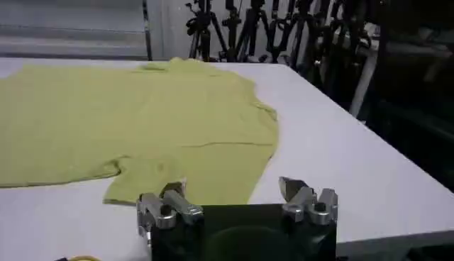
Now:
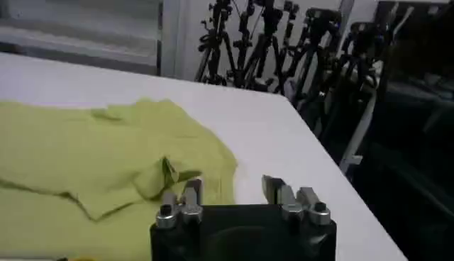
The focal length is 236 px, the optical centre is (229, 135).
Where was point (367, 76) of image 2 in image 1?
[361, 39]
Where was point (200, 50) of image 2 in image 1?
[189, 33]
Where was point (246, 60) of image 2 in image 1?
[237, 39]
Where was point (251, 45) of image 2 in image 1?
[240, 21]
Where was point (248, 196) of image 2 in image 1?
[277, 154]
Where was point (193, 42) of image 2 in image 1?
[178, 29]
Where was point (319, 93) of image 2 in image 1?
[315, 62]
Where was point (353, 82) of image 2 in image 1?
[346, 47]
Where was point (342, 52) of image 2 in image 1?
[332, 19]
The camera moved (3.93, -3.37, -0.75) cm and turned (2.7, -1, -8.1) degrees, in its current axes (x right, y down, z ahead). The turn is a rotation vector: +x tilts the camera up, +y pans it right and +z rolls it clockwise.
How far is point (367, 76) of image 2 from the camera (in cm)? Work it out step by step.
In image 1: (361, 39)
Lens distortion: small
Corrected for the turn = (361, 39) rotated by (-2.7, 1, 8.1) degrees = (376, 70)
Disparity in x = 376 - 367 = 9 px, too small to triangulate
Depth by eye ≈ 120.0 cm
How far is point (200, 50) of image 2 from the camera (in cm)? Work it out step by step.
In image 1: (189, 33)
Lens distortion: small
Corrected for the turn = (189, 33) rotated by (-2.7, 1, 8.1) degrees = (208, 42)
Disparity in x = 208 - 200 = 8 px, too small to triangulate
Depth by eye ≈ 118.9 cm
